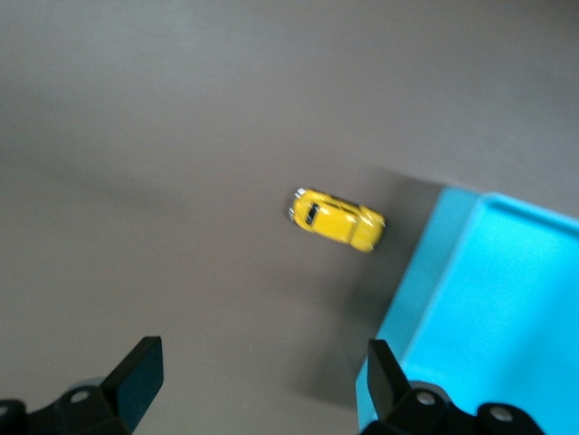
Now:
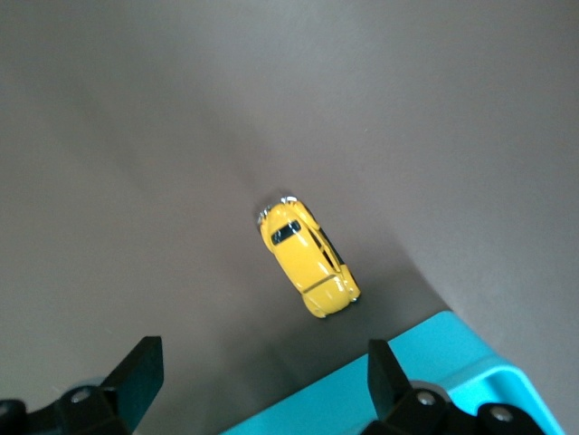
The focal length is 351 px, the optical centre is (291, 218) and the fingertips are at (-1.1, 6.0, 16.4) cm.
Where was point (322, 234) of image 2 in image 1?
[333, 198]
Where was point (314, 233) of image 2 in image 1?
[329, 201]
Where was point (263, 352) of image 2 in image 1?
[353, 291]
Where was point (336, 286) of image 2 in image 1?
[367, 224]
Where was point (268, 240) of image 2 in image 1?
[306, 226]
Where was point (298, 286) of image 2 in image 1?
[344, 241]
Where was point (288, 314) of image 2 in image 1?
[351, 261]
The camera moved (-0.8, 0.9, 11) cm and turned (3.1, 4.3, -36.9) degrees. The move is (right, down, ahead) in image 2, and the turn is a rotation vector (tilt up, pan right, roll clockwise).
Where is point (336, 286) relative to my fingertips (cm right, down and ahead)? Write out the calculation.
Match in image 1: (367, 224)
Lens distortion: small
Without the rotation = (367, 224) rotated by (-3.1, -4.3, 36.9) degrees = (317, 278)
Parallax in x = 317 - 336 = -19 px
Pixels from centre = 317 - 291 = 26 px
Depth = (focal length * move right - pixels from centre * move ahead) / parallax = (351 * (-0.8) - 26 * 11) / (-19) = (-280.8 - 286) / (-19) = -566.8 / (-19) = 29.8 cm
Right of the camera = (x - centre x) * depth / focal length = (336 - 291) * 29.8 / 351 = 3.8 cm
Down from the camera = (y - centre y) * depth / focal length = (286 - 218) * 29.8 / 351 = 5.8 cm
From the fingertips = (right, down, depth) - fingertips = (3.8, 5.8, 29.8) - (-1.1, 6.0, 16.4) = (4.9, -0.2, 13.4) cm
Between the fingers? no
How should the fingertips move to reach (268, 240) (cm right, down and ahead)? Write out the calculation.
Match in image 1: (306, 226)
Lens distortion: small
Without the rotation = (306, 226) rotated by (-3.1, -4.3, 36.9) degrees = (268, 243)
Parallax in y = 243 - 240 = 3 px, too small to triangulate
Estimated depth: about 29.2 cm
Right of the camera = (x - centre x) * depth / focal length = (268 - 291) * 29.2 / 351 = -1.9 cm
Down from the camera = (y - centre y) * depth / focal length = (240 - 218) * 29.2 / 351 = 1.8 cm
From the fingertips = (right, down, depth) - fingertips = (-1.9, 1.8, 29.2) - (-1.1, 6.0, 16.4) = (-0.8, -4.2, 12.8) cm
Between the fingers? no
